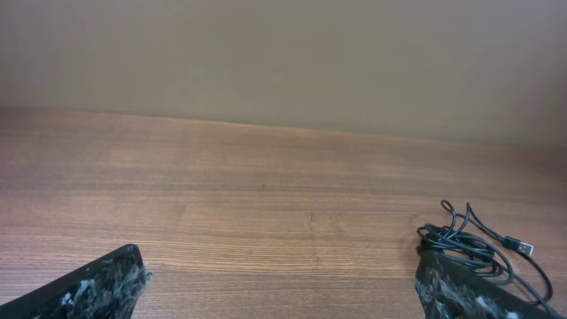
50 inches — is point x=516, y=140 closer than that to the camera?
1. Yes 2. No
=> 1
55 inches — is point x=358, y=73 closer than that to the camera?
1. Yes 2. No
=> 1
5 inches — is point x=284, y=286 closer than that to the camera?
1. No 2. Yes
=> 1
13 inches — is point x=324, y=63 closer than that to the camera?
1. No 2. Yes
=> 1
